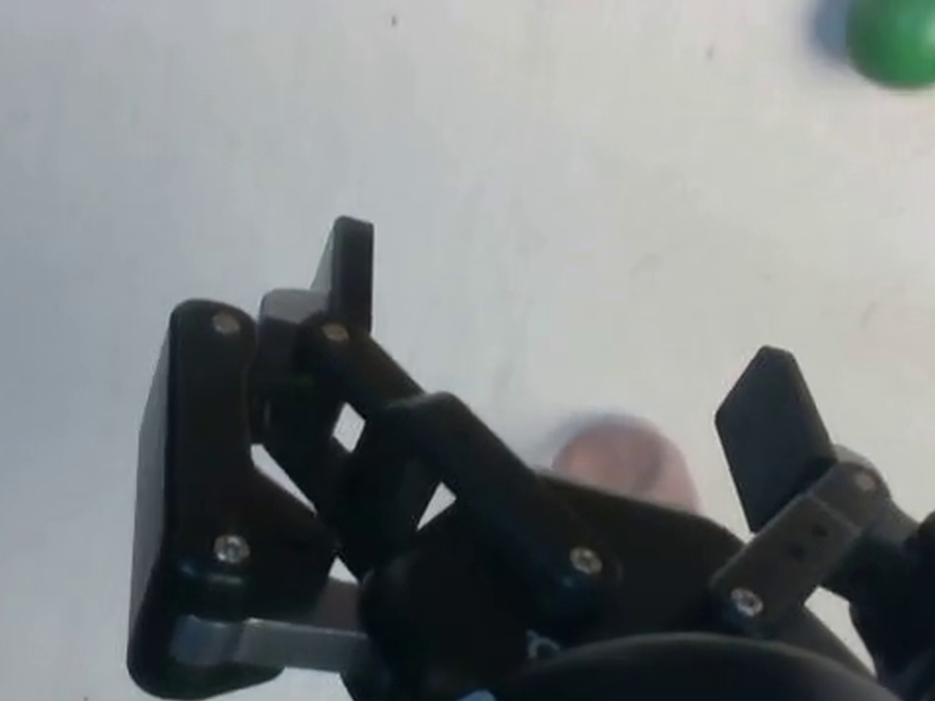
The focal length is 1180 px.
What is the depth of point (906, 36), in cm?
39.6
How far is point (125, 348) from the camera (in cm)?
51.6
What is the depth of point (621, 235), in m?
0.473
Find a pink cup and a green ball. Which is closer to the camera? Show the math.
Pink cup: at (611, 459), depth ~ 52.4 cm
Green ball: at (912, 34), depth ~ 39.5 cm
Compare the depths: 39.5 < 52.4
Closer to the camera: green ball
